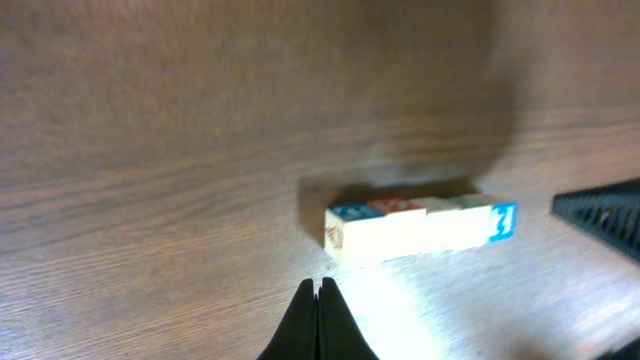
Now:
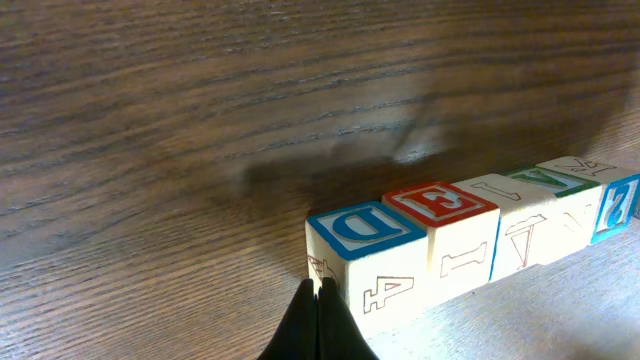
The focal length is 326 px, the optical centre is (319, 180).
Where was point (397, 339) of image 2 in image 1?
[383, 297]
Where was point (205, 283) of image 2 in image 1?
[286, 240]
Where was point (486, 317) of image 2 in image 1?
[442, 295]
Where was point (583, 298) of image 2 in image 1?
[515, 296]
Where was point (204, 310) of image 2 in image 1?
[283, 255]
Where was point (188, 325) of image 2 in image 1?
[275, 263]
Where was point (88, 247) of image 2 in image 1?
[242, 214]
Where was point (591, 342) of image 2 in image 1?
[528, 335]
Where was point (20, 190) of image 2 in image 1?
[224, 185]
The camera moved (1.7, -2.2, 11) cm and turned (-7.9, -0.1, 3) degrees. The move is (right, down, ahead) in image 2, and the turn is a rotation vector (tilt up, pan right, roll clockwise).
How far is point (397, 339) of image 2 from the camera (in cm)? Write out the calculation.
Same point in image 1: (383, 297)
Lens distortion: small
With the camera's turn undone = (383, 297) rotated by (7.9, 0.1, -3) degrees = (386, 245)
Shift in y = 245 - 339 = -94 px
Pixels from centre = 245 - 180 = 65 px
Depth = (focal length * move down - pixels from centre * move ahead) / shift = (326 * (-2.2) - 65 * 11) / (-94) = (-717.2 - 715) / (-94) = -1432.2 / (-94) = 15.2 cm
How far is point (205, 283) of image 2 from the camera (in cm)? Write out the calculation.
Same point in image 1: (286, 240)
Lens distortion: small
With the camera's turn undone = (286, 240) rotated by (7.9, 0.1, -3) degrees = (289, 196)
Shift in y = 196 - 283 = -87 px
Pixels from centre = 196 - 180 = 16 px
Depth = (focal length * move down - pixels from centre * move ahead) / shift = (326 * (-2.2) - 16 * 11) / (-87) = (-717.2 - 176) / (-87) = -893.2 / (-87) = 10.3 cm
